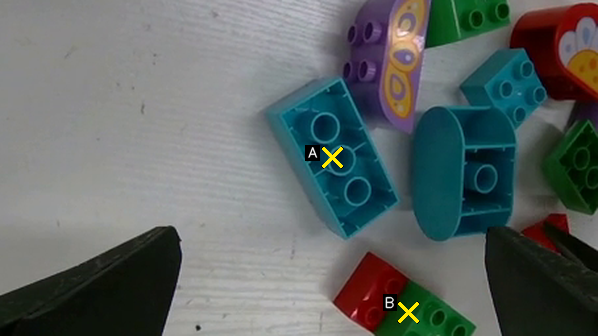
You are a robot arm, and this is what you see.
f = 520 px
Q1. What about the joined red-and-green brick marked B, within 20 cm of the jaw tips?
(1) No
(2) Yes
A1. 2

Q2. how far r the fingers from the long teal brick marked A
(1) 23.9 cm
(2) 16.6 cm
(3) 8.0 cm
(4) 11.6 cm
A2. 3

